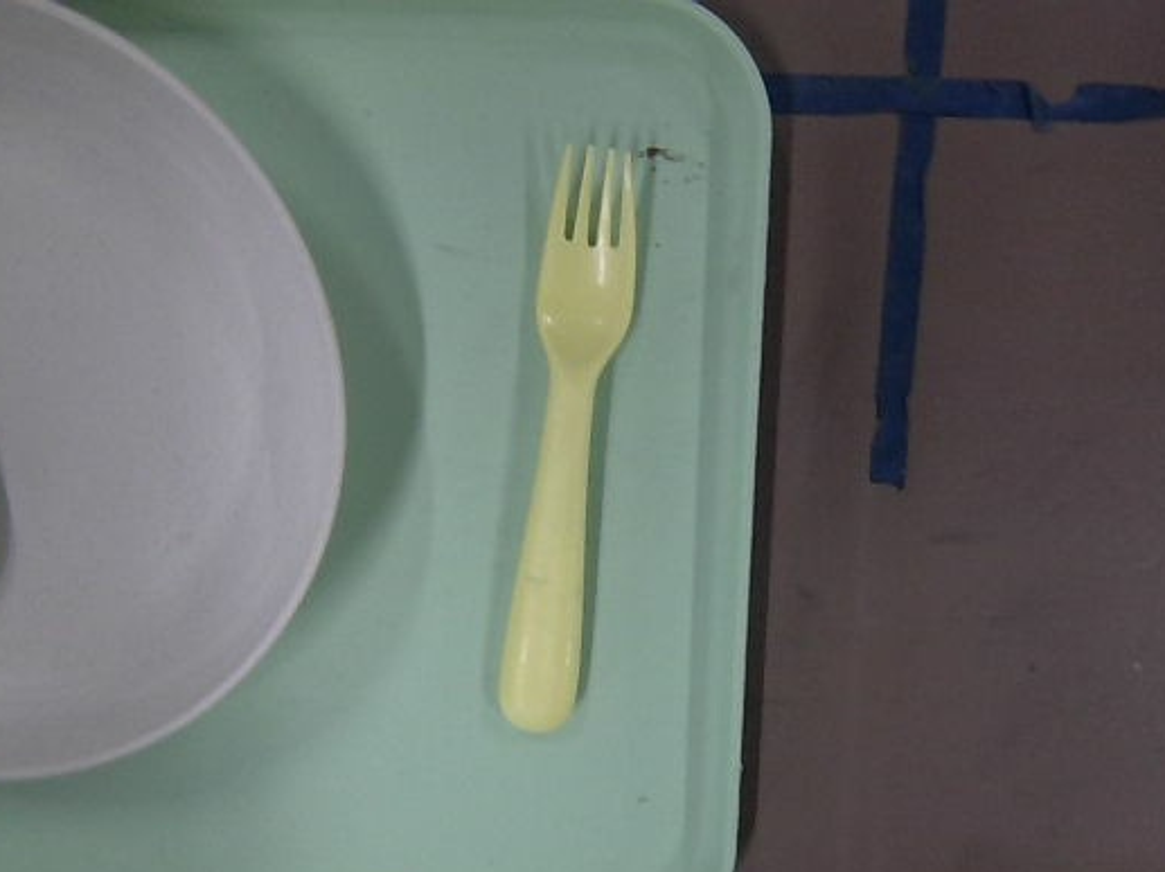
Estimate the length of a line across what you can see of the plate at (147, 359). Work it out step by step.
Physical size ≈ 17.5 cm
Opposite edges: (139, 55), (139, 746)
Apparent size = 746 - 55 = 691 px
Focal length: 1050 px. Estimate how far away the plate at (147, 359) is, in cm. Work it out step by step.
Depth = focal length * physical size / apparent size = 1050 * 17.5 / 691 = 26.6 cm
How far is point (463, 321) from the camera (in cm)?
28.3
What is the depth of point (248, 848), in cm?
30.9
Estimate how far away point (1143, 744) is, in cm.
31.3
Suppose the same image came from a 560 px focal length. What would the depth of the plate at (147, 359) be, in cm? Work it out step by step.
Depth = focal length * physical size / apparent size = 560 * 17.5 / 691 = 14.2 cm
